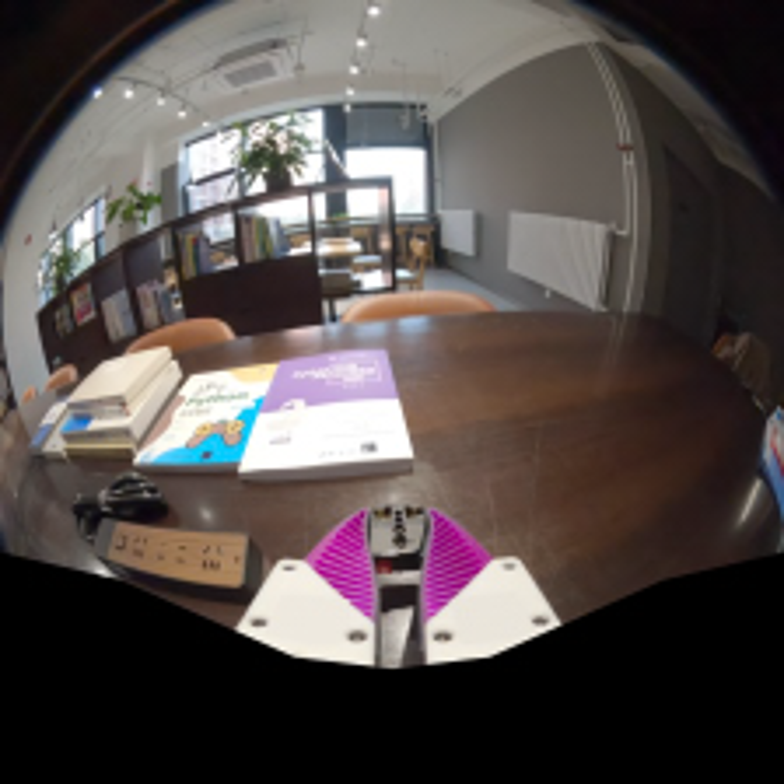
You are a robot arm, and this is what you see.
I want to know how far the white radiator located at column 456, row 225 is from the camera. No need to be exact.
About 435 cm.
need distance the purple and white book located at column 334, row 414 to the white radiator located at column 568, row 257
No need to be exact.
About 262 cm.
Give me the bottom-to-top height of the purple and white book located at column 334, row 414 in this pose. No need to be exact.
About 2 cm.
